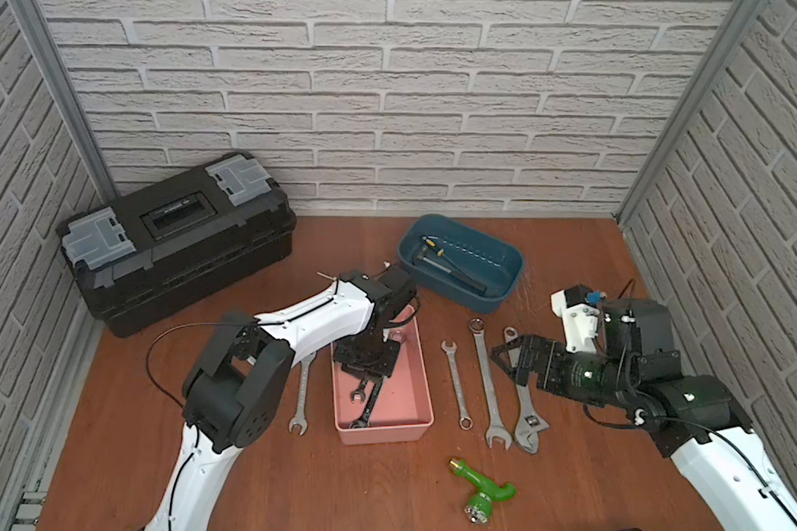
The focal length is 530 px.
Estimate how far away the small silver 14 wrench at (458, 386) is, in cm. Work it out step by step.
True size ≈ 15.9 cm
Edges: (449, 343), (467, 429)
Size in pixels = √((467 - 449)² + (429 - 343)²) = 88 px
Distance from the camera = focal length × true size / size in pixels = 530 × 15.9 / 88 = 95.8 cm
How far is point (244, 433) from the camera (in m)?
0.55
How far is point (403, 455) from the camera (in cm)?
88.1
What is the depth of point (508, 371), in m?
0.69
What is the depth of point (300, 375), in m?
0.97
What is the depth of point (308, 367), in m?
0.98
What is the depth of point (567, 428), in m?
0.91
